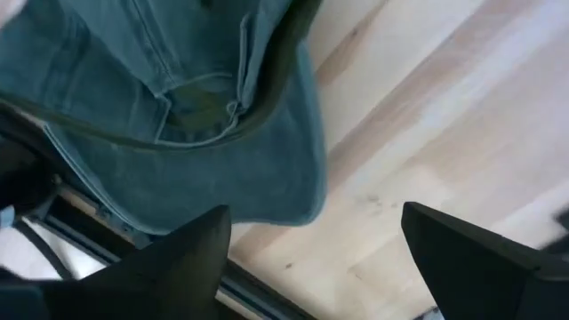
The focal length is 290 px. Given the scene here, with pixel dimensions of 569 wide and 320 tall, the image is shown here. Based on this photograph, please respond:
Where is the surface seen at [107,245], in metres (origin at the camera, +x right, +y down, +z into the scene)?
(-0.169, 0.077, 0.268)

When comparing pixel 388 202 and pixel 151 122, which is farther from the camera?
pixel 388 202

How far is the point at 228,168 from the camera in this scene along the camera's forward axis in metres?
0.23

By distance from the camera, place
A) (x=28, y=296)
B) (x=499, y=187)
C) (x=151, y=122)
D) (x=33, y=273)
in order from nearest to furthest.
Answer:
(x=28, y=296) < (x=151, y=122) < (x=499, y=187) < (x=33, y=273)

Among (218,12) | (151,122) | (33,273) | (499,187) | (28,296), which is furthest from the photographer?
(33,273)

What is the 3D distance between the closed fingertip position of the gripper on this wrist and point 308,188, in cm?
10.7

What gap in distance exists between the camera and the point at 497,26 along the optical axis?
0.614ft

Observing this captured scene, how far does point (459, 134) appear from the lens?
0.725 ft

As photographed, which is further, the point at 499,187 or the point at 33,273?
the point at 33,273

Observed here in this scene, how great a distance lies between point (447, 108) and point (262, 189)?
0.15 m

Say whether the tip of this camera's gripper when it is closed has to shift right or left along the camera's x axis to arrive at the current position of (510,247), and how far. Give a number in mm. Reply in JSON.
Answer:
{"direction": "right", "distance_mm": 43}

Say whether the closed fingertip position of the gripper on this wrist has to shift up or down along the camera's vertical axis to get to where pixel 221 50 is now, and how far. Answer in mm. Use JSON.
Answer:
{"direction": "up", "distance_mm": 88}

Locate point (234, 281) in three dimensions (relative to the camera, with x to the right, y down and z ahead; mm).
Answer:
(-54, 121, 294)

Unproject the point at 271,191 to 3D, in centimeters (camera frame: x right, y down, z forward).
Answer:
(-1.2, 2.3, 23.1)

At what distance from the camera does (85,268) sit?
286 mm

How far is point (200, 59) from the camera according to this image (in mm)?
175

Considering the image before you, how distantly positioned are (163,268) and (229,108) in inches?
5.56

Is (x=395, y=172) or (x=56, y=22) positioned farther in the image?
(x=395, y=172)

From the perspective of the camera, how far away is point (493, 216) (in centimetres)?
24.9

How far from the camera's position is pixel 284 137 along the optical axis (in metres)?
0.20

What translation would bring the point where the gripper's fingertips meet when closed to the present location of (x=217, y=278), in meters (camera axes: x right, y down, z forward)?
(-0.033, 0.019, -0.016)

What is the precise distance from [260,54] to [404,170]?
151 mm

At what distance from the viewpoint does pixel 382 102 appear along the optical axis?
0.709ft

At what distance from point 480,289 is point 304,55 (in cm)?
14.0

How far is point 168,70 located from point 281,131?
81 mm

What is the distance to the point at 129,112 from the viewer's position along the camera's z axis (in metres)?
0.19
